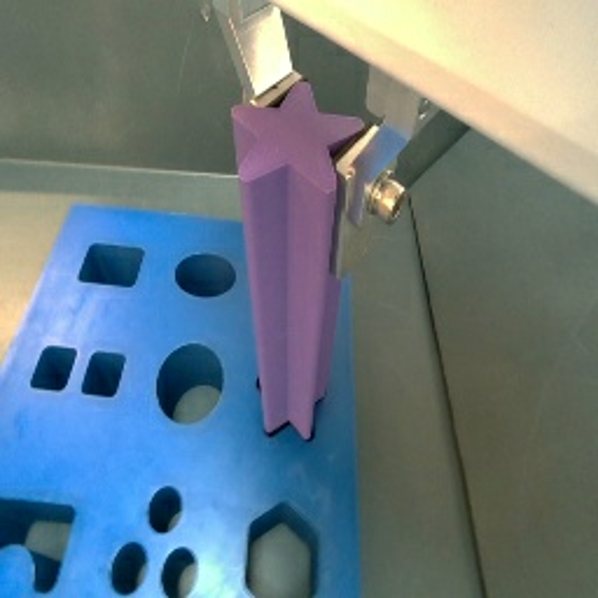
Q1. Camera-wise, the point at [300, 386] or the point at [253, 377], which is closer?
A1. point at [300, 386]

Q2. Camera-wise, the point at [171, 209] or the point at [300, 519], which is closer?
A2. point at [300, 519]

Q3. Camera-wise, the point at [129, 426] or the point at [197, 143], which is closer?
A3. point at [129, 426]

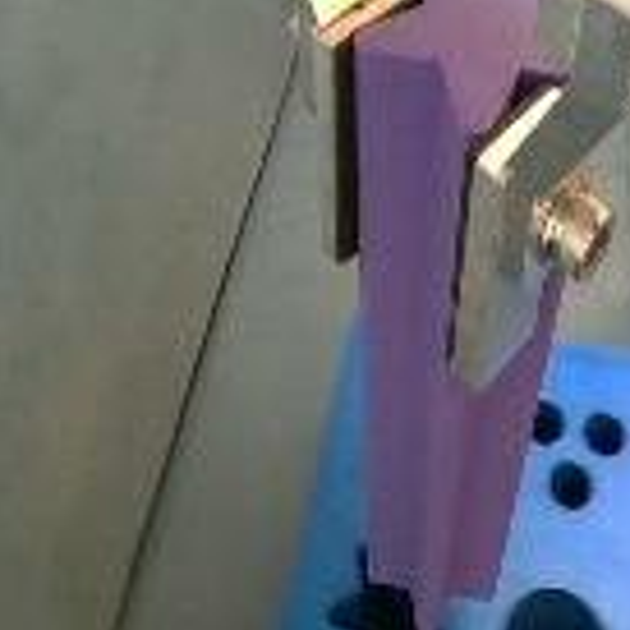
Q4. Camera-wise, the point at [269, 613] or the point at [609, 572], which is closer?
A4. point at [609, 572]

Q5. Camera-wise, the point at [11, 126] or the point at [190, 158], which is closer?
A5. point at [11, 126]

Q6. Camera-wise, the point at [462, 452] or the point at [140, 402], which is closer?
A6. point at [462, 452]

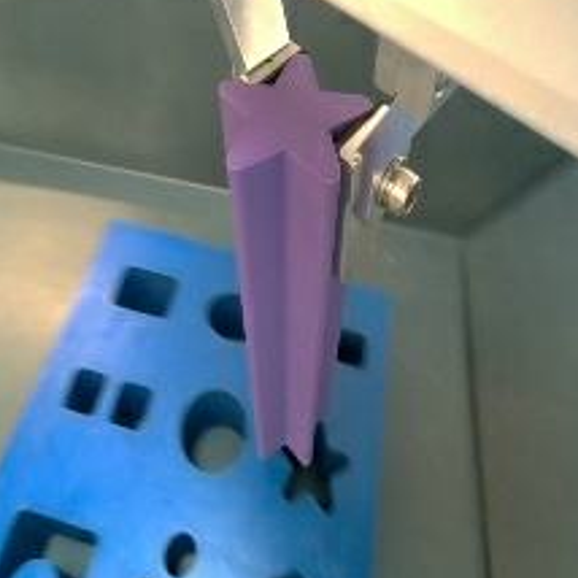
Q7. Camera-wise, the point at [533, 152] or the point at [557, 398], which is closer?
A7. point at [557, 398]

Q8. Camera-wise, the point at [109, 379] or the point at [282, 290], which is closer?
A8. point at [282, 290]

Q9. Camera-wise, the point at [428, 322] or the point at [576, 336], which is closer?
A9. point at [576, 336]

